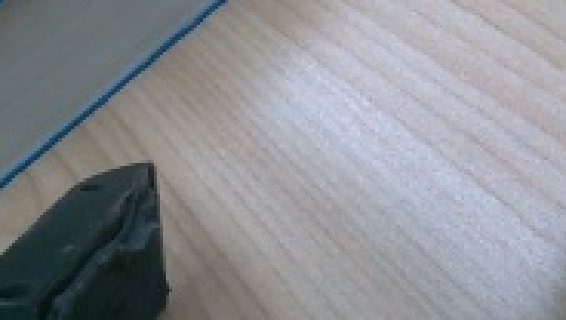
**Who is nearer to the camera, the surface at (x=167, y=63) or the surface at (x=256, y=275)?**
The surface at (x=256, y=275).

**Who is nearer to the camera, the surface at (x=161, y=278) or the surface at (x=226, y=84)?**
The surface at (x=161, y=278).

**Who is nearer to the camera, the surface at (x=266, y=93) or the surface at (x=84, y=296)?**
The surface at (x=84, y=296).

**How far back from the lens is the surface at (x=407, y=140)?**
11.6 centimeters.

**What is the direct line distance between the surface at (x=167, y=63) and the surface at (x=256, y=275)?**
4.6 centimeters.

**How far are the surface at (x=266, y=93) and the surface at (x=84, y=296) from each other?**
6.4 centimeters.

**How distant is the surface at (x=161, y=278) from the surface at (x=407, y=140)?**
4.7 centimeters.

